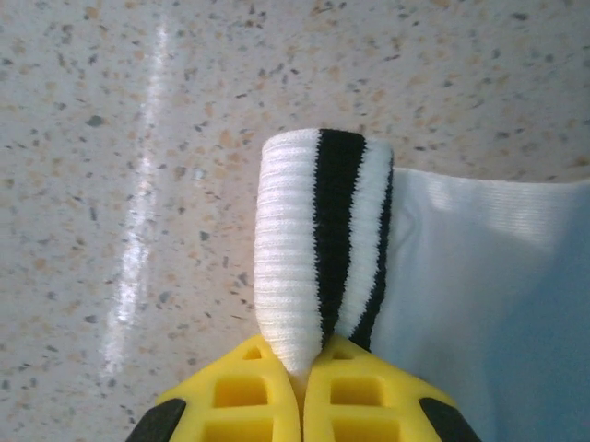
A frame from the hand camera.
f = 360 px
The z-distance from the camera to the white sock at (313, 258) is 0.080m.
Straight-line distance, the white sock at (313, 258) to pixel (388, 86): 0.061m.
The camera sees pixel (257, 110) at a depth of 0.109m.
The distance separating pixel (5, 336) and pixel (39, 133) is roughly 0.066m.
